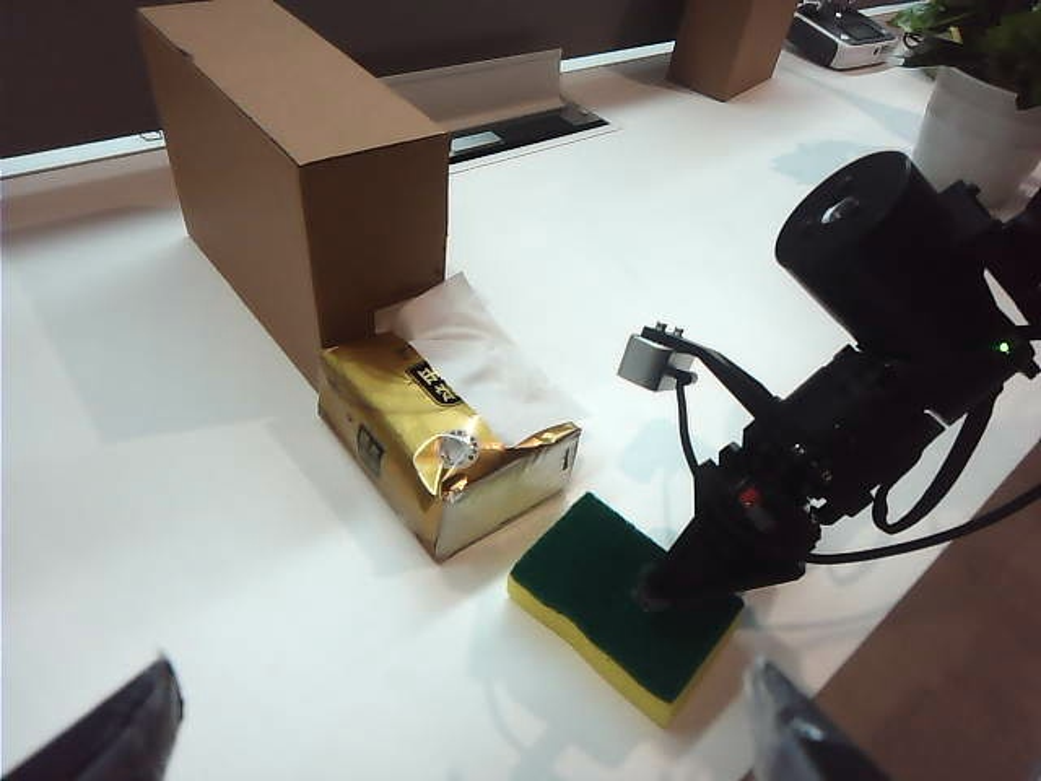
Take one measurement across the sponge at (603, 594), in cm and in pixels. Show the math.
Real size ≈ 10.1 cm
Edges: (534, 546), (704, 664)
Size in the image = √((704 - 534)² + (664 - 546)²) = 207 px
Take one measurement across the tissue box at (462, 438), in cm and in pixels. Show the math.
Real size ≈ 13.5 cm
Edges: (381, 335), (520, 512)
Size in the image = √((520 - 381)² + (512 - 335)²) = 225 px
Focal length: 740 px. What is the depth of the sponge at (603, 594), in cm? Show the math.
Depth = focal length × real size / size in the image = 740 × 10.1 / 207 = 36.1 cm
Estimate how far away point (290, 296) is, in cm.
45.8
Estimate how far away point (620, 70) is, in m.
1.035
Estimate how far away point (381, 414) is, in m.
0.412
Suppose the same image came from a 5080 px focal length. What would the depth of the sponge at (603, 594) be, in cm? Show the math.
Depth = focal length × real size / size in the image = 5080 × 10.1 / 207 = 247.9 cm
